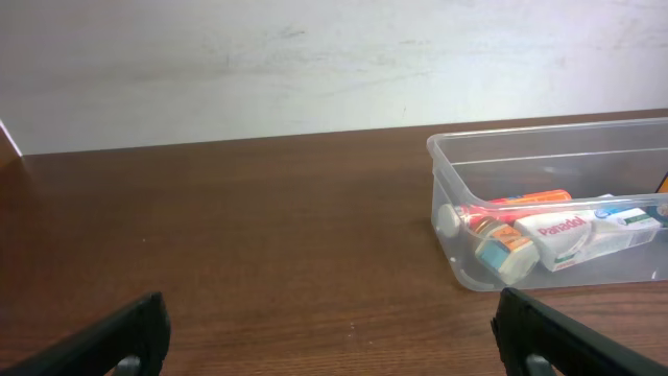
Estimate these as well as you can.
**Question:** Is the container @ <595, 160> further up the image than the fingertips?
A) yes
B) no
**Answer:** A) yes

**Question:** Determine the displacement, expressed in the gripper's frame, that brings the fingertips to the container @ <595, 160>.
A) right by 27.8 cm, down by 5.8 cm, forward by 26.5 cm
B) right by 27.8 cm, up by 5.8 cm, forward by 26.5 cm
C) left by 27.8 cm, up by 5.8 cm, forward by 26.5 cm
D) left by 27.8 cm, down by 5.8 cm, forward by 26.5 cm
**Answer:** A) right by 27.8 cm, down by 5.8 cm, forward by 26.5 cm

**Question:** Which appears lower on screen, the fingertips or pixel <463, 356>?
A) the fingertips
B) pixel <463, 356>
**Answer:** B) pixel <463, 356>

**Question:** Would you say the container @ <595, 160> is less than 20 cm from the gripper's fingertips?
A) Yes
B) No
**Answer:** B) No

